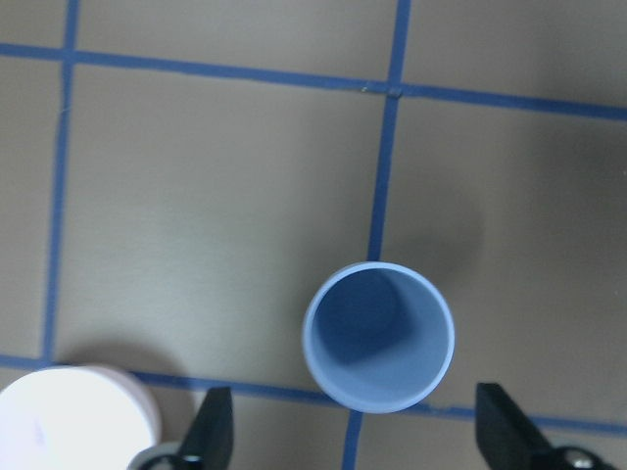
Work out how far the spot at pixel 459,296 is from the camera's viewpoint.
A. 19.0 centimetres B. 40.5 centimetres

B

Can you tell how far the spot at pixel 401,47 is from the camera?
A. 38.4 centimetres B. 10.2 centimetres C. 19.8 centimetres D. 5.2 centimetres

A

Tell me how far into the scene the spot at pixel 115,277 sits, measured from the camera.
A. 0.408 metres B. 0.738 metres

A

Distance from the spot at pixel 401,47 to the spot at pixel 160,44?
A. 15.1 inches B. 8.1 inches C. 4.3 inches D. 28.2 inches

B

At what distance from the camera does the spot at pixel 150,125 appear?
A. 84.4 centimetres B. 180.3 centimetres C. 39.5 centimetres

C

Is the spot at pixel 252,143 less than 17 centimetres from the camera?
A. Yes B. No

B

